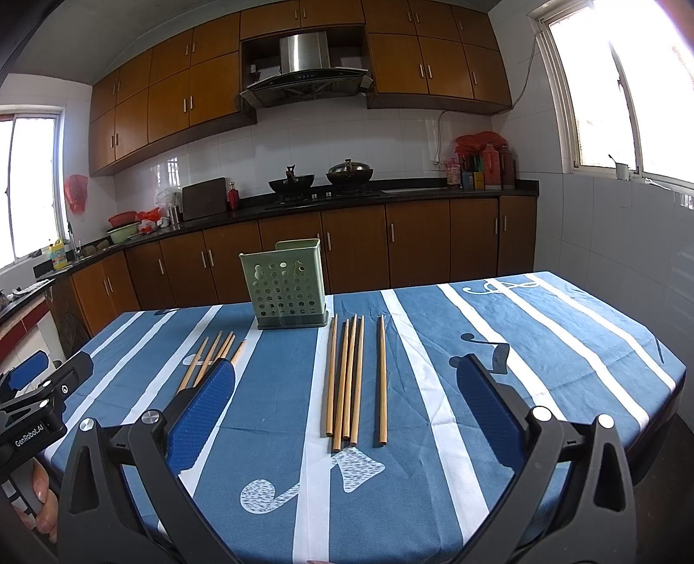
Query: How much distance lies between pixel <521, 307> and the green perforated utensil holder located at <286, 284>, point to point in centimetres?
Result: 44.4
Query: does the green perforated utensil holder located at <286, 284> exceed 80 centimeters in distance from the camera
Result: no
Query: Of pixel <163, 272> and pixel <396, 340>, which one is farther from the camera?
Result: pixel <163, 272>
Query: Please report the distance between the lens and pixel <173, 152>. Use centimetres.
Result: 178.9
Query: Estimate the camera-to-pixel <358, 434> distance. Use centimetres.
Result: 24.3
